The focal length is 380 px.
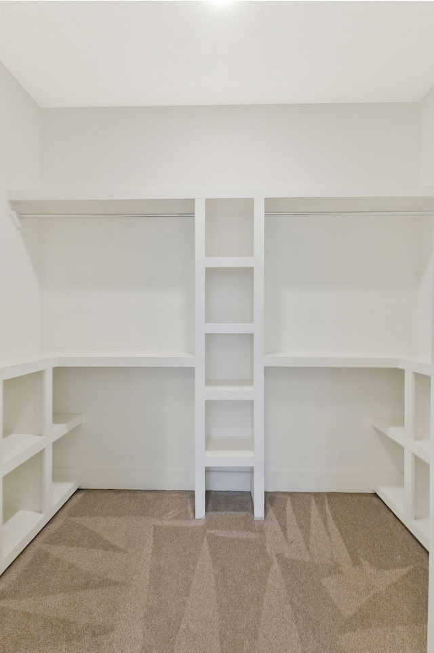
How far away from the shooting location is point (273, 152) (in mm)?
2420

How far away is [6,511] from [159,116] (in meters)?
2.51

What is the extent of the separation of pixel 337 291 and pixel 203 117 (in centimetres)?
142

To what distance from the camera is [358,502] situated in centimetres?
234

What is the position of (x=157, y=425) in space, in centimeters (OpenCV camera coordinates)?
(-40, 67, 254)

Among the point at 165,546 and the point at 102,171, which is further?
the point at 102,171

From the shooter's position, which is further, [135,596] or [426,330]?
[426,330]

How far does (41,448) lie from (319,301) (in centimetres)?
187

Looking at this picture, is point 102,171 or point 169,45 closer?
point 169,45

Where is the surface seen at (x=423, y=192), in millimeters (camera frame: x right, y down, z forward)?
(1124, -729, 2047)

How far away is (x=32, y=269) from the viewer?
2379mm

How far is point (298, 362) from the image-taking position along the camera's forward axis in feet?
7.15

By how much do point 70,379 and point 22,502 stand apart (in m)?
0.78

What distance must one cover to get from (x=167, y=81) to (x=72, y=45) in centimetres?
52

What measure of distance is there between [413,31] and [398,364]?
1.67 metres

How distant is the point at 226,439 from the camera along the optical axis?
2.44 m

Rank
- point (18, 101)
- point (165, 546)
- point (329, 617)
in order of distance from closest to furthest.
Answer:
point (329, 617), point (165, 546), point (18, 101)

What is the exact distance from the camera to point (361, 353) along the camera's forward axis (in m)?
2.46

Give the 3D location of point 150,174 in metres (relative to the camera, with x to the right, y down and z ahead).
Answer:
(-0.43, -0.99, 2.44)

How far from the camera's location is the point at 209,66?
2.05 meters

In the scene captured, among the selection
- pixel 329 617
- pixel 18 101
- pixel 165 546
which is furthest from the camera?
pixel 18 101

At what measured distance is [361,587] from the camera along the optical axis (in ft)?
5.20

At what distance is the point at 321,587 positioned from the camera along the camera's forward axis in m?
1.58
